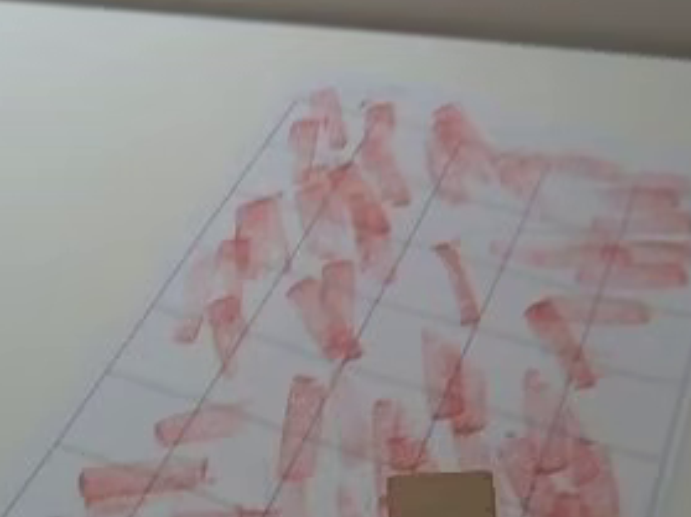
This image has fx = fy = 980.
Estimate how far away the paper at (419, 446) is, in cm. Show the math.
Actual span ≈ 19.2 cm
Endpoints: (105, 370), (658, 505)
Span in the image = √((658 - 105)² + (505 - 370)²) = 569 px
Depth = focal length × actual span / span in the image = 980 × 19.2 / 569 = 33.1 cm
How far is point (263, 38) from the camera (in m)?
0.46
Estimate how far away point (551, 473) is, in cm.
31.8
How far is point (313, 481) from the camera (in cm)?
31.5
